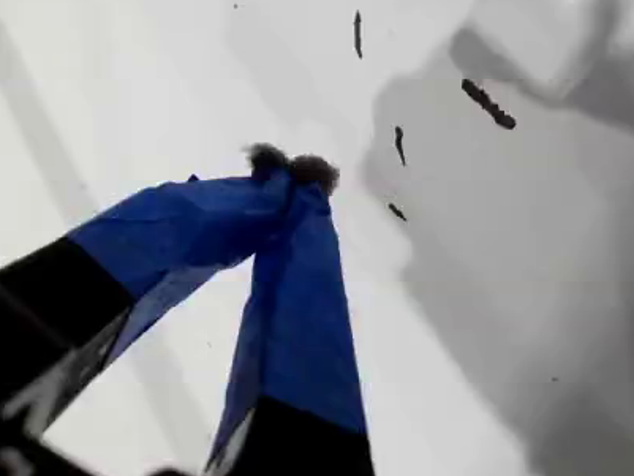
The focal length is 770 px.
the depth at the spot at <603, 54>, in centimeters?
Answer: 16.1 cm
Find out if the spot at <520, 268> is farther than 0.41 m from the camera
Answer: no
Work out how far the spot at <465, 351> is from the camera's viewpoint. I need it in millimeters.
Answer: 200 mm
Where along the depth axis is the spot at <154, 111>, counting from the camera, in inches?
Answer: 10.9 in
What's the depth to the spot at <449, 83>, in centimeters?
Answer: 18.8 cm
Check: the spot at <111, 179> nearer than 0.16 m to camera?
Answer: no
